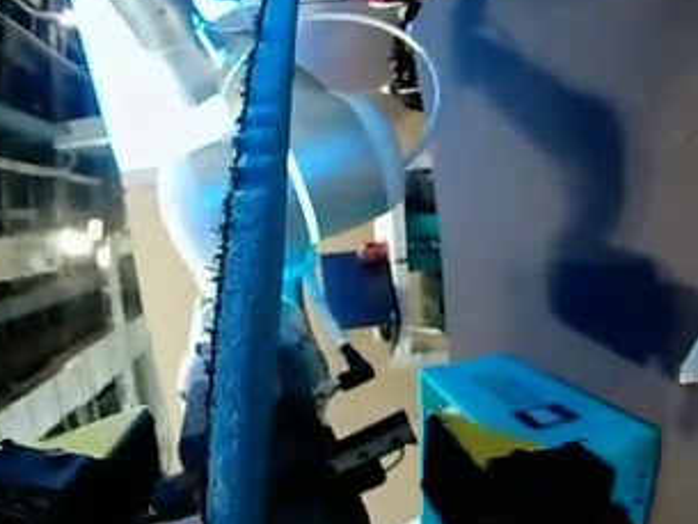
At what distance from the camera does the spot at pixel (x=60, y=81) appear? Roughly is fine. 554 cm
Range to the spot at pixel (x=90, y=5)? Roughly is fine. 142 cm
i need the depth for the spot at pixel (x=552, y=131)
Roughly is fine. 50 cm
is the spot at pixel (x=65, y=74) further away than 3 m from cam yes
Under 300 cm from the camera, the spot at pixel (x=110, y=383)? no
